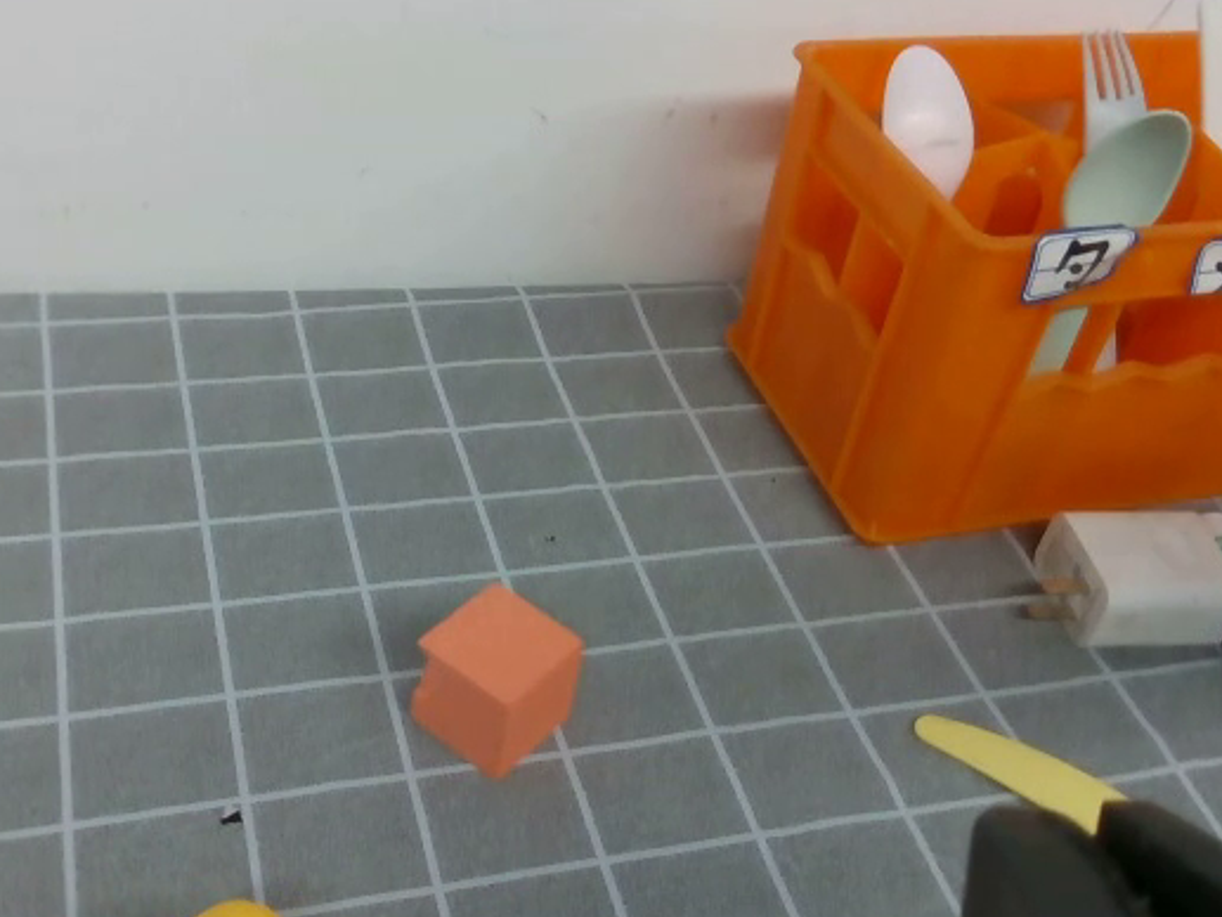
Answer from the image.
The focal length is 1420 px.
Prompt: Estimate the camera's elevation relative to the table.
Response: The camera is at 0.356 m.

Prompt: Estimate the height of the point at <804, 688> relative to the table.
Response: Its height is 0.000 m.

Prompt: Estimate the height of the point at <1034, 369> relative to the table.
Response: Its height is 0.081 m.

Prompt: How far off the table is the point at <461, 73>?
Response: It's 0.100 m up.

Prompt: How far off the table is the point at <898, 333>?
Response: It's 0.089 m up.

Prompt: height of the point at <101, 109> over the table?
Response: It's 0.082 m up.

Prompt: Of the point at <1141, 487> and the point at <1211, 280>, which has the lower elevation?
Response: The point at <1141, 487> is lower.

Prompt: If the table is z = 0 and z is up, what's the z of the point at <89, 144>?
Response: It's 0.066 m up.

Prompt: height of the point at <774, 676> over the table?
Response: Its height is 0.000 m.

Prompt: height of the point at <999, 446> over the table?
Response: It's 0.048 m up.

